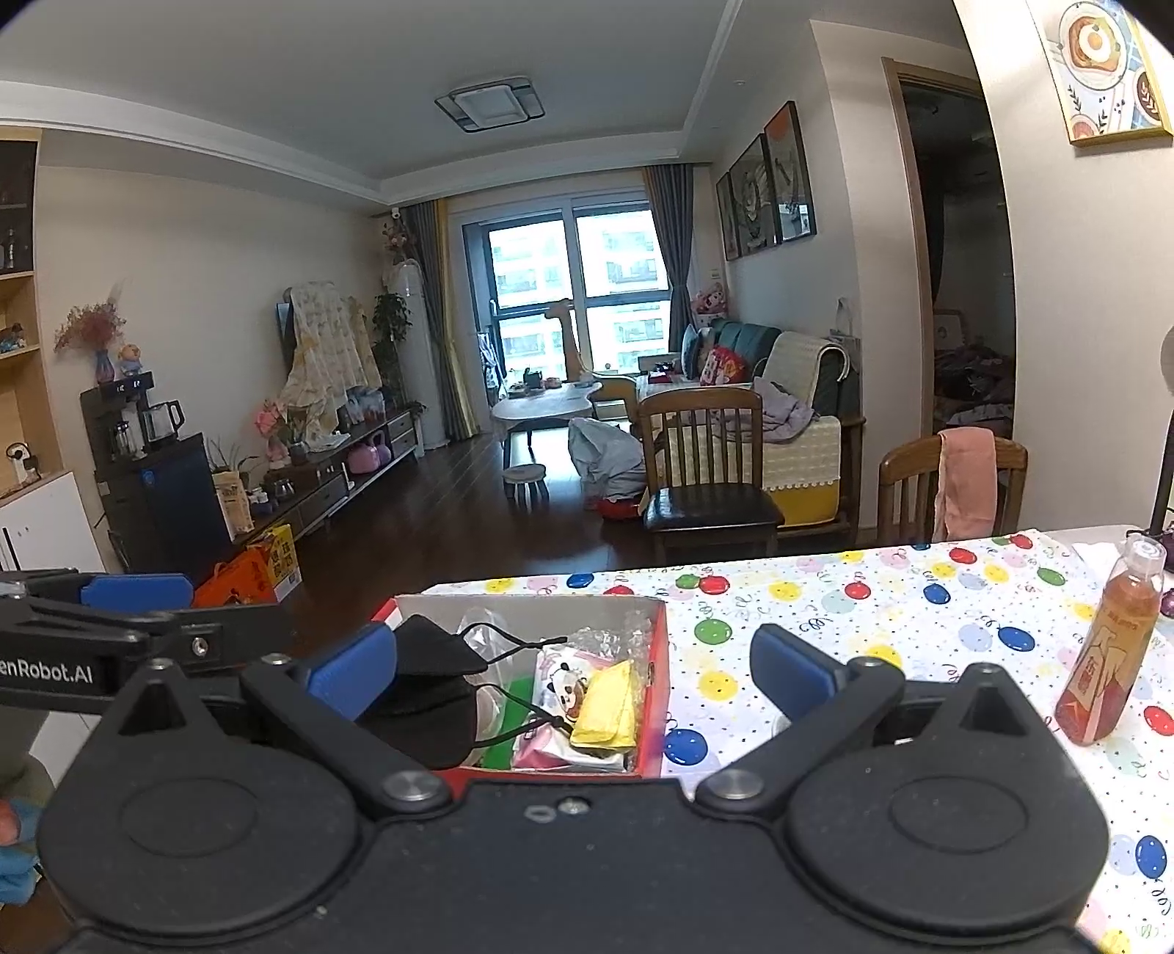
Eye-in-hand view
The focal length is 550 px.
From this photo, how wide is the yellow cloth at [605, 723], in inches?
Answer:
Somewhere near 1.4 in.
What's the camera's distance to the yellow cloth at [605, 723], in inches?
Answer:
Its depth is about 13.4 in.
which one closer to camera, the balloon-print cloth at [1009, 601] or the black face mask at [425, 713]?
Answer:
The black face mask is nearer the lens.
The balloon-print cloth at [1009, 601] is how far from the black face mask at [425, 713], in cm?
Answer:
Somewhere around 64.6 cm.
